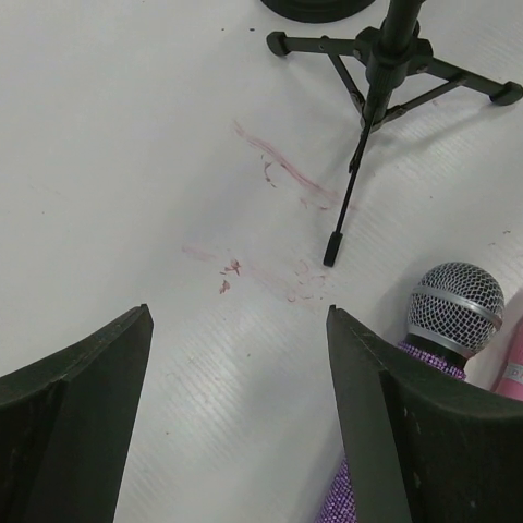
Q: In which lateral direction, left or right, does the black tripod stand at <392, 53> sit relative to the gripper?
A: right
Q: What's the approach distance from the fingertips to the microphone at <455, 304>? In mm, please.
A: approximately 51 mm
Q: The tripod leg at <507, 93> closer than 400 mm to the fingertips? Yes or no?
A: yes
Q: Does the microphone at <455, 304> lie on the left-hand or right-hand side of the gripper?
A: right
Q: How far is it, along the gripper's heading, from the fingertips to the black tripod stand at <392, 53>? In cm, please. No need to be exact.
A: approximately 14 cm
